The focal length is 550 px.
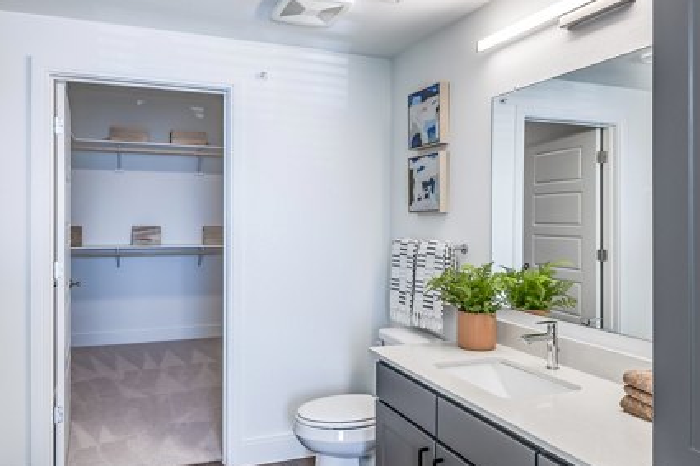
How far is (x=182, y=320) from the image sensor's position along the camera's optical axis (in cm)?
569

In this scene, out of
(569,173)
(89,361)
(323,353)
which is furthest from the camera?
(89,361)

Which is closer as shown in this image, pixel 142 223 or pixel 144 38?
pixel 144 38

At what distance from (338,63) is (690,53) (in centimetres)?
231

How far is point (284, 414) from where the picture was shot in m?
3.06

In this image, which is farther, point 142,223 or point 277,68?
point 142,223

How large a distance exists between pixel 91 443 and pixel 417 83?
2790 mm

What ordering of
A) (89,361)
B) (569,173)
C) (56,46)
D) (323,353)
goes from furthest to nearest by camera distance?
(89,361) > (323,353) > (56,46) > (569,173)

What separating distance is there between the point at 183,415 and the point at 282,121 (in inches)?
82.0

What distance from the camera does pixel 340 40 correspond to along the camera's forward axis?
2.93m

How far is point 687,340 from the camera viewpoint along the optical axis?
1047 millimetres

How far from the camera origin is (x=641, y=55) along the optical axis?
1.77 m

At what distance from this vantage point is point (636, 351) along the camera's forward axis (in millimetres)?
1819

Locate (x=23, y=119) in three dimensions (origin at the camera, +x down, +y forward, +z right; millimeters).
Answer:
(-538, 2522, -1544)

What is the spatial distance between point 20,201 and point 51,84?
58 centimetres

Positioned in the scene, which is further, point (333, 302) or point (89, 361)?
point (89, 361)

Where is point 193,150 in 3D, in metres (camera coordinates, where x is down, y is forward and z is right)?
(-0.80, 5.25, -1.53)

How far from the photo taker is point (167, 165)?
17.8ft

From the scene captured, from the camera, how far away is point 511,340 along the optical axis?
2.35 m

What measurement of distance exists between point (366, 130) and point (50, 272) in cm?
185

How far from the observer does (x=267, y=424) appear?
3.03m

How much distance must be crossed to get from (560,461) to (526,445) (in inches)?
4.5

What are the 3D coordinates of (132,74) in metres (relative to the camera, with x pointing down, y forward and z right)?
(-0.79, 2.69, -1.09)
